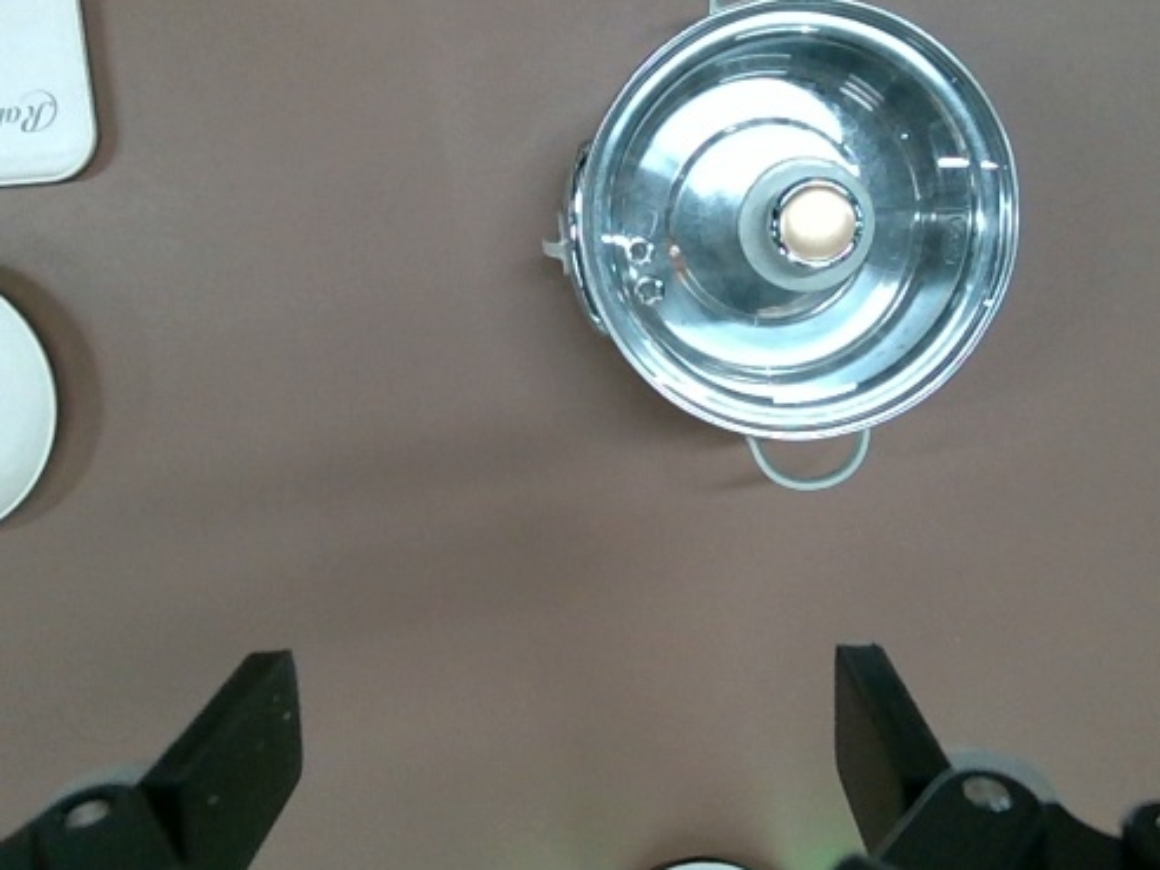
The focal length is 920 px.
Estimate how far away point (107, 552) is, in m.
0.66
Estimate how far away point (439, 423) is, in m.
0.65
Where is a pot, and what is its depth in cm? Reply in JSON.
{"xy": [788, 244], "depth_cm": 45.6}
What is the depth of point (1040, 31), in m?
0.62
